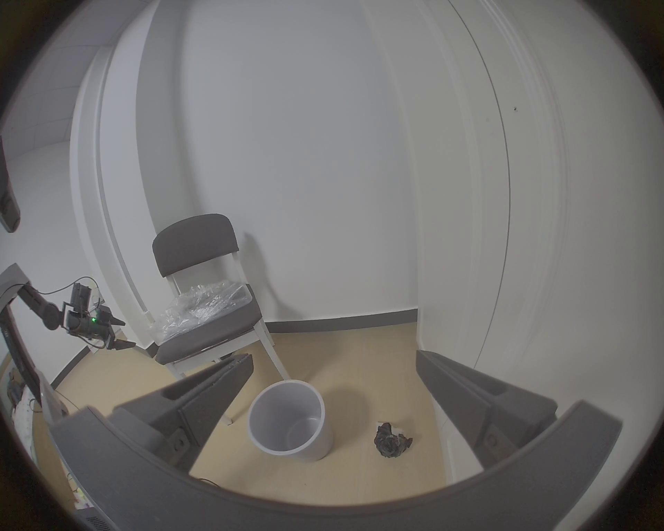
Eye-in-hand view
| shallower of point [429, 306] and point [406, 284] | point [429, 306] |
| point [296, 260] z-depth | 872 millimetres |
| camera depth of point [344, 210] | 746 millimetres |
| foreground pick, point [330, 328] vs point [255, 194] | point [255, 194] |
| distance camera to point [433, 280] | 433 millimetres |
